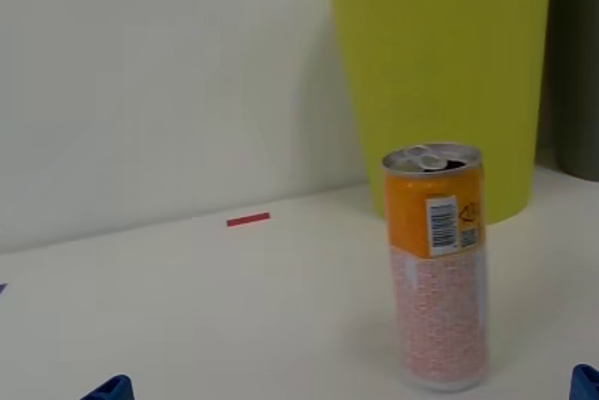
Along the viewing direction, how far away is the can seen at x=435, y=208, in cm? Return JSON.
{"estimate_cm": 28.9}
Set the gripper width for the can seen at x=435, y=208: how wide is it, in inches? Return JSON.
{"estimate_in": 1.9}
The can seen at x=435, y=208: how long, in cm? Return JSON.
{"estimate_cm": 13.8}
